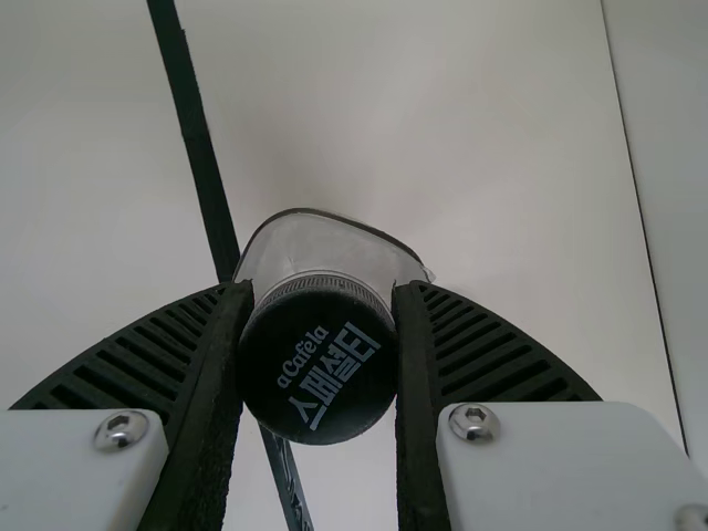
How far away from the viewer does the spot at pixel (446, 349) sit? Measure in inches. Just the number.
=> 3.5
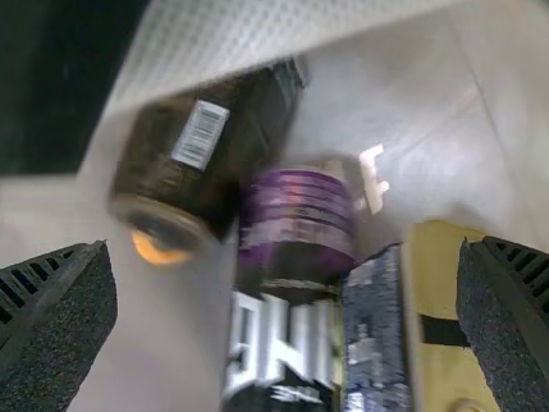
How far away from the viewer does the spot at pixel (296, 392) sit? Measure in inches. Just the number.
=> 7.1
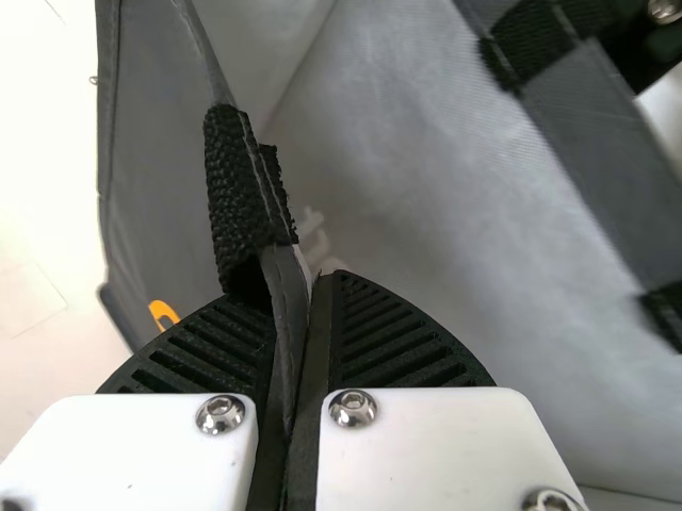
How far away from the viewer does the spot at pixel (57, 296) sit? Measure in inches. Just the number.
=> 16.6
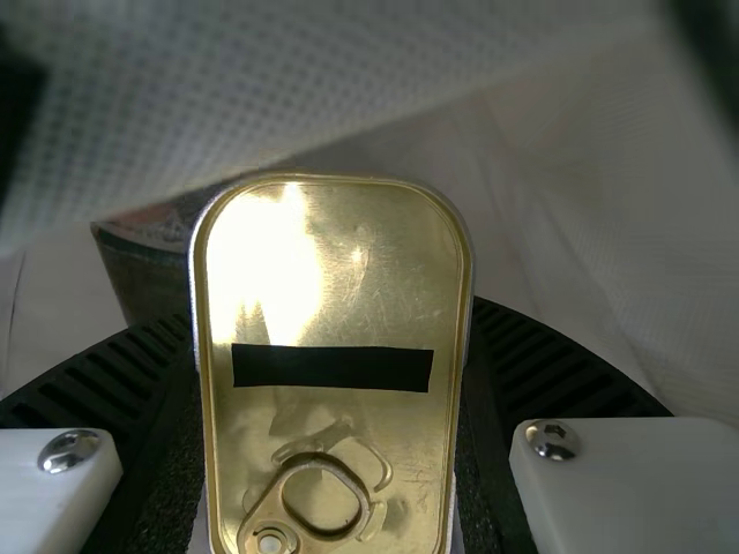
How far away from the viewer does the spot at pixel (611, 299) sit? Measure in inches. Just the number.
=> 9.4
